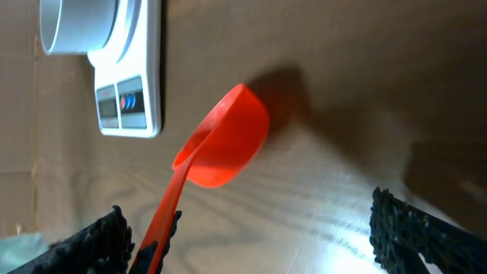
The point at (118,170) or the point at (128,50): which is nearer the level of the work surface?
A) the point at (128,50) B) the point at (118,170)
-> B
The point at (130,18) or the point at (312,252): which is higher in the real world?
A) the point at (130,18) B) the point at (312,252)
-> A
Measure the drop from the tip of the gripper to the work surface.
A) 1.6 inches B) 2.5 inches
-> B
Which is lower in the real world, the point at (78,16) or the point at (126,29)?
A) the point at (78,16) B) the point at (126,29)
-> B
